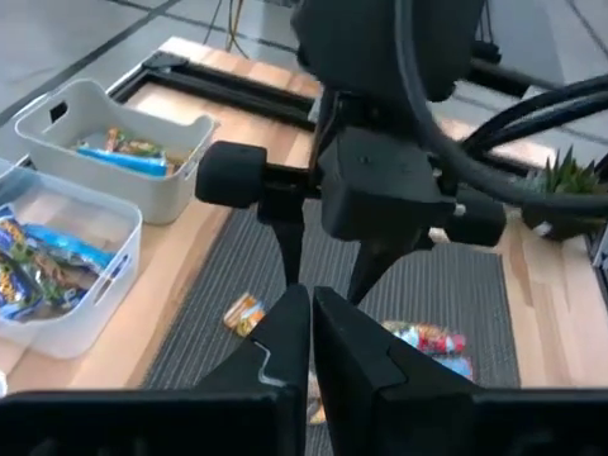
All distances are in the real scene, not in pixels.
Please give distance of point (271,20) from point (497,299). around 302.3 cm
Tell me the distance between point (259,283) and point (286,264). around 18.2 cm
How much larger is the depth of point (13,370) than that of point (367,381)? around 27.0 cm
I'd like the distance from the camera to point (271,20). around 301.7 cm
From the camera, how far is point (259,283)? around 45.0 cm
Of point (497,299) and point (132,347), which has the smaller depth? point (132,347)
